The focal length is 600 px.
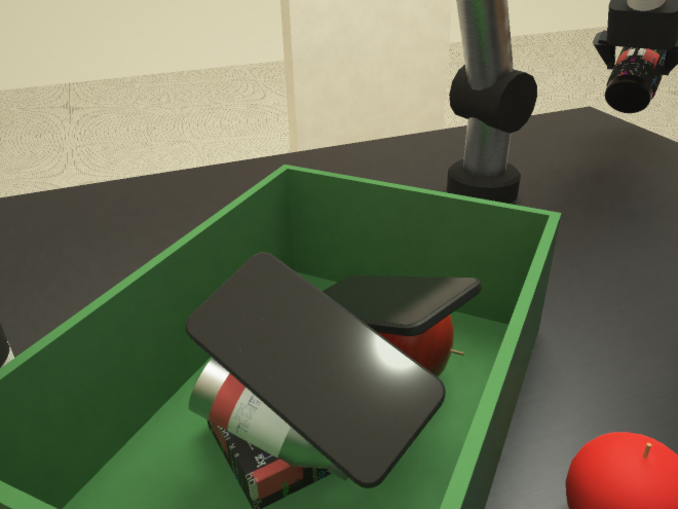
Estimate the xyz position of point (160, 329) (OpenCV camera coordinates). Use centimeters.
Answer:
(-13.3, 5.6, 45.2)

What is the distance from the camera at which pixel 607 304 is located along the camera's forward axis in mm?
580

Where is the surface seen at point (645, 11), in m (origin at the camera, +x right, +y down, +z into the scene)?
(0.413, -0.327, 0.805)

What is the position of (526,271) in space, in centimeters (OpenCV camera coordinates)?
(16.2, 1.5, 51.8)

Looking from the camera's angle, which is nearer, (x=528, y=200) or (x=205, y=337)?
(x=205, y=337)

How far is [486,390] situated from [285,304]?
0.139 m

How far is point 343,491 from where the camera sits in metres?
0.403

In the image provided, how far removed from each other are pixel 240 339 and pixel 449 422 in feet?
0.586

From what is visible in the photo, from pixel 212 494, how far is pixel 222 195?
1.553 ft

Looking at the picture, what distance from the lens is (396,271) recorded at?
580 mm

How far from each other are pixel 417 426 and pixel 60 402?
0.221 m

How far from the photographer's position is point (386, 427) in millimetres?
343

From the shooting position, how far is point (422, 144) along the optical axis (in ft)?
3.131

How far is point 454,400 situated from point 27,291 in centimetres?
44.3

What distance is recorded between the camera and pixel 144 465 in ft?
1.397

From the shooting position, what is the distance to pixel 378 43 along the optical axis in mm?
1670

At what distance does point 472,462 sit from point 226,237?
0.298 metres

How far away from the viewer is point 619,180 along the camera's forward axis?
0.824m

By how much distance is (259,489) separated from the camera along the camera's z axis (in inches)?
15.06
